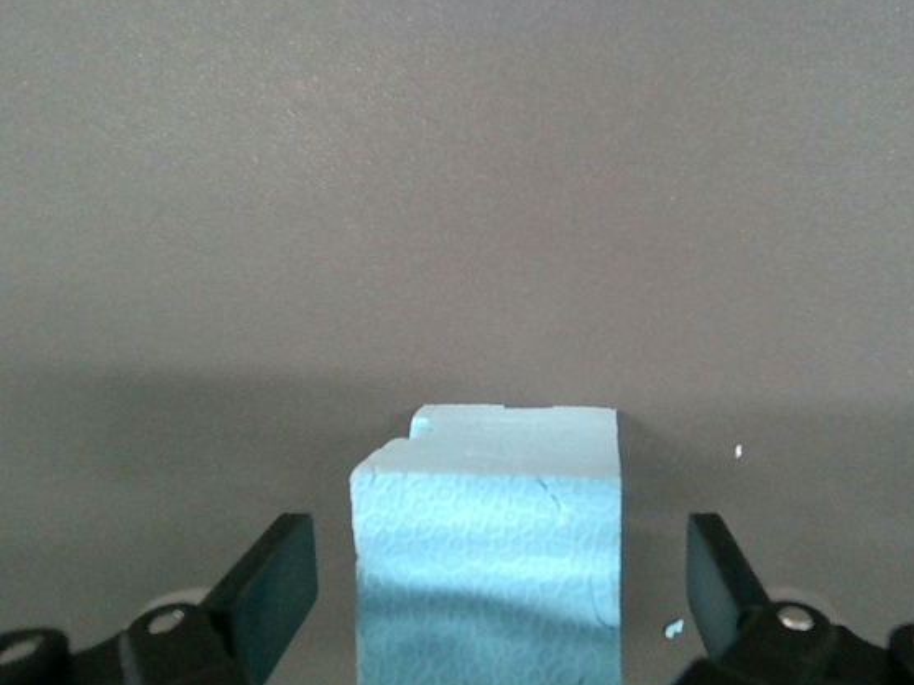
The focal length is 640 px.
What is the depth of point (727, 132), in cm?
18.5
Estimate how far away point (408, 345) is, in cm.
19.6
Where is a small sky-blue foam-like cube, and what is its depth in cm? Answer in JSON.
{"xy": [489, 547], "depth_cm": 13.1}
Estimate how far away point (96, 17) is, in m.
0.194
